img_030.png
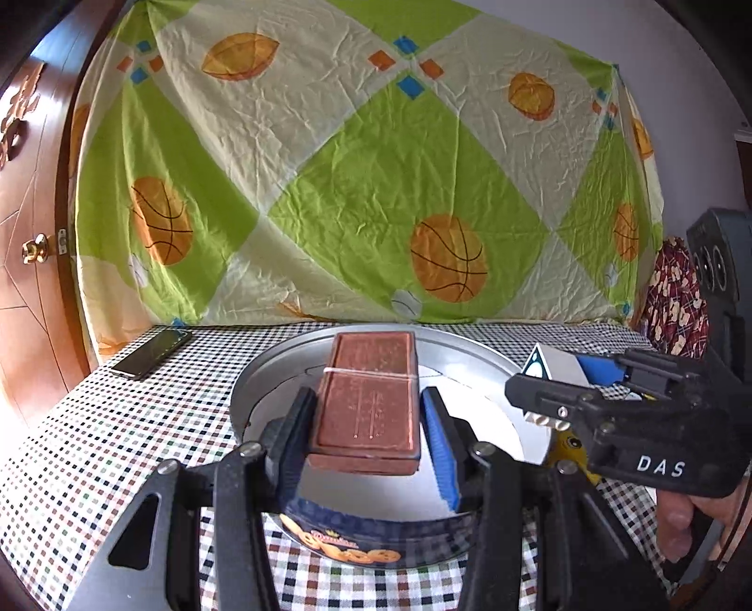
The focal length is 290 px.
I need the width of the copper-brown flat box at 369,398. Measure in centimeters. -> 4.1 centimetres
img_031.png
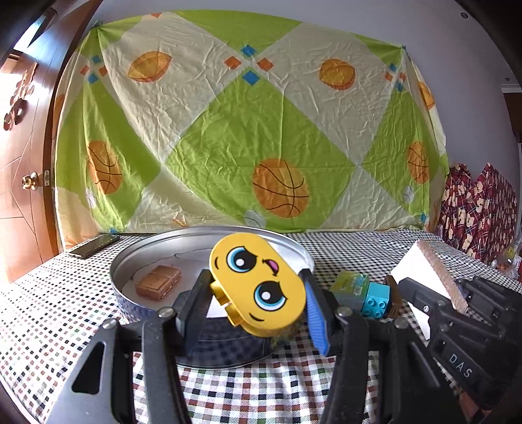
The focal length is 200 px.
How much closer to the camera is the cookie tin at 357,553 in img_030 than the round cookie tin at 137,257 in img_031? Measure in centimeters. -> 15.8 centimetres
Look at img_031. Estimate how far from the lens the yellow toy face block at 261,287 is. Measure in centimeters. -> 10.1 centimetres
